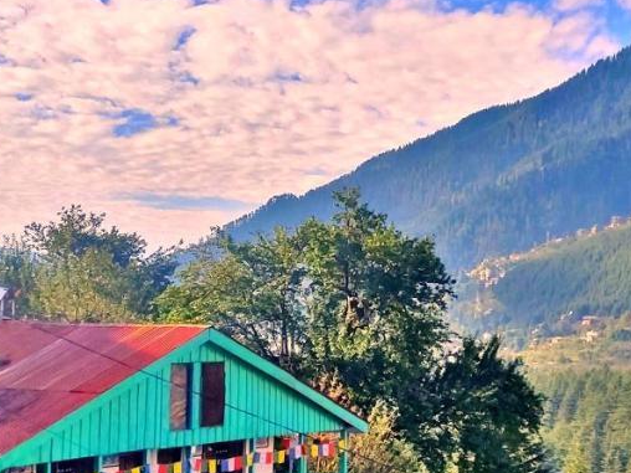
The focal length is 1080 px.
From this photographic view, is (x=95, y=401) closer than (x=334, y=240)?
Yes

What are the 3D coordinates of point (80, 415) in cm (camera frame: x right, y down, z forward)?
(-383, 297, 1877)

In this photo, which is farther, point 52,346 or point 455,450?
point 455,450

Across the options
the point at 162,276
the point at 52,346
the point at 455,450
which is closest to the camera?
the point at 52,346

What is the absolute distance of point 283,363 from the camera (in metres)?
42.0

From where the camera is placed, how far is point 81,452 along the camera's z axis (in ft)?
62.3

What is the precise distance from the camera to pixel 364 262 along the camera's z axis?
141 ft

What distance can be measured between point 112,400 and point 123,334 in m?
2.85

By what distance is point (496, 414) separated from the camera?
135 ft

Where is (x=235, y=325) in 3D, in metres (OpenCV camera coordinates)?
(-3.07, 3.56, 43.95)

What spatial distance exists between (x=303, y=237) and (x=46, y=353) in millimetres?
23277

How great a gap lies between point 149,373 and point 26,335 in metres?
4.27

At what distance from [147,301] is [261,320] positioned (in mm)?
20531

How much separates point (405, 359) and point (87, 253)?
27.3 meters

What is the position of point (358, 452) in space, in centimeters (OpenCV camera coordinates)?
(141, 680, 3421)

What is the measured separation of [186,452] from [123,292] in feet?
128

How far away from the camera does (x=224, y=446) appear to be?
22733mm

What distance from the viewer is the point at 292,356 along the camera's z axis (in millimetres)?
42433

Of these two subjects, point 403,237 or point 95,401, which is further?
point 403,237

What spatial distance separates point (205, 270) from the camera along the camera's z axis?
153 ft

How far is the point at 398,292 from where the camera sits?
42750 mm

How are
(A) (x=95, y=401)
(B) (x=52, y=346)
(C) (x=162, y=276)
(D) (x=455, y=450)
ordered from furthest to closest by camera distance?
(C) (x=162, y=276) > (D) (x=455, y=450) > (B) (x=52, y=346) > (A) (x=95, y=401)

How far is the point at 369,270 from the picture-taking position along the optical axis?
42.8m
